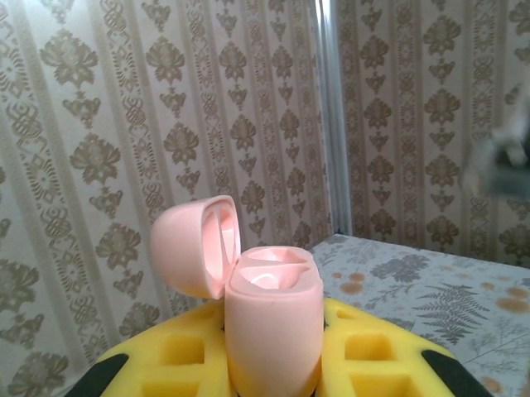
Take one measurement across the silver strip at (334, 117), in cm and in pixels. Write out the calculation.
Real span ≈ 5.2 cm
Endpoints: (322, 118), (342, 117)
Span in pixels = √((342 − 322)² + (118 − 117)²) = 20 px
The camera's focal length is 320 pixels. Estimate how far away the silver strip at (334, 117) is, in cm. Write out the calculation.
Distance = focal length × real span / span in pixels = 320 × 5.2 / 20 = 83.2 cm
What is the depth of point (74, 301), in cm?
45.6
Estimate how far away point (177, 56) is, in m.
0.537
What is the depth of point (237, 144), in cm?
64.1
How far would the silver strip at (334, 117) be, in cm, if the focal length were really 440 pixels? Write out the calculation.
Distance = focal length × real span / span in pixels = 440 × 5.2 / 20 = 114.4 cm
